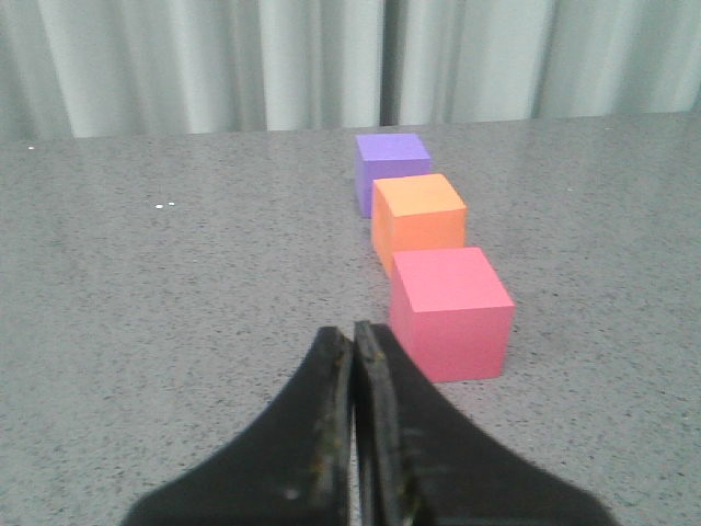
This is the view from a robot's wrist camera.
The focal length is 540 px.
1. Depth ordering question: the point at (666, 470) in front of the point at (169, 92) relative to the camera?
Options: Yes | No
Yes
2. Can you measure the point at (666, 470) to the point at (169, 92)?
Options: 236.8 centimetres | 97.4 centimetres | 151.8 centimetres | 62.4 centimetres
62.4 centimetres
3. How far would I have to move to get from the point at (34, 164) to the point at (27, 317) in a straight line?
Options: 26.7 centimetres | 12.4 centimetres
26.7 centimetres
